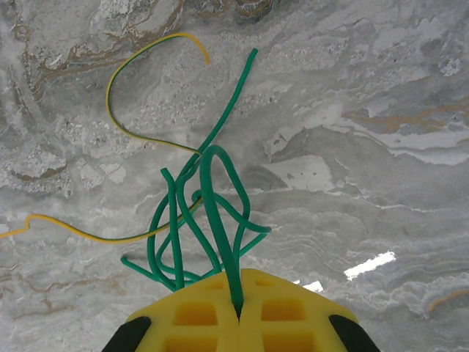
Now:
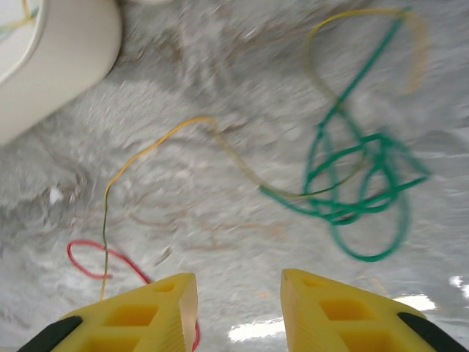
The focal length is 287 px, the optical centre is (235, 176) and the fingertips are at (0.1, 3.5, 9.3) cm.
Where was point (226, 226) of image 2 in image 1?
[59, 285]
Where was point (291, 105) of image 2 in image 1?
[110, 145]
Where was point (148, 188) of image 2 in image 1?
out of view
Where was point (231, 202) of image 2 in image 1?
[62, 256]
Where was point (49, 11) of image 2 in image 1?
out of view
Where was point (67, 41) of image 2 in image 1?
out of view
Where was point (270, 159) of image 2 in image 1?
[97, 205]
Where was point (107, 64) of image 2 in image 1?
out of view
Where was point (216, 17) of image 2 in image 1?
[13, 37]
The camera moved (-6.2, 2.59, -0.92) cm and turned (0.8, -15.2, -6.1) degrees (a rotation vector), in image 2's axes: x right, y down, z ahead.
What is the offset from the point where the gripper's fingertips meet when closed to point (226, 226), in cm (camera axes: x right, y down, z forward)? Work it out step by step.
Same point in image 1: (59, 285)
Lens distortion: small
Without the rotation = (59, 285) rotated by (-0.8, 15.2, 6.1) degrees = (141, 263)
Disparity in x = 141 - 226 = -85 px
Pixels from centre = 141 - 235 = -94 px
Depth = (focal length * move right - pixels from centre * move ahead) / disparity = (287 * (-6.2) - (-94) * (-0.92)) / (-85) = (-1779.4 - 86.48) / (-85) = -1865.88 / (-85) = 22.0 cm
Right of the camera = (x - centre x) * depth / focal length = (226 - 235) * 22.0 / 287 = -0.7 cm
Down from the camera = (y - centre y) * depth / focal length = (226 - 176) * 22.0 / 287 = 3.8 cm
Offset = (right, down, depth) - fingertips = (-0.7, 3.8, 22.0) - (0.1, 3.5, 9.3) = (-0.8, 0.3, 12.7) cm
Between the fingers? no
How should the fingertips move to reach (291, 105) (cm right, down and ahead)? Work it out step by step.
Same point in image 1: (110, 145)
Lens distortion: small
Without the rotation = (110, 145) rotated by (-0.8, 15.2, 6.1) degrees = (196, 143)
Disparity in x = 196 - 291 = -95 px
Pixels from centre = 196 - 235 = -39 px
Depth = (focal length * move right - pixels from centre * move ahead) / disparity = (287 * (-6.2) - (-39) * (-0.92)) / (-95) = (-1779.4 - 35.88) / (-95) = -1815.28 / (-95) = 19.1 cm
Right of the camera = (x - centre x) * depth / focal length = (291 - 235) * 19.1 / 287 = 3.7 cm
Down from the camera = (y - centre y) * depth / focal length = (105 - 176) * 19.1 / 287 = -4.7 cm
Offset = (right, down, depth) - fingertips = (3.7, -4.7, 19.1) - (0.1, 3.5, 9.3) = (3.6, -8.2, 9.8) cm
Between the fingers? no
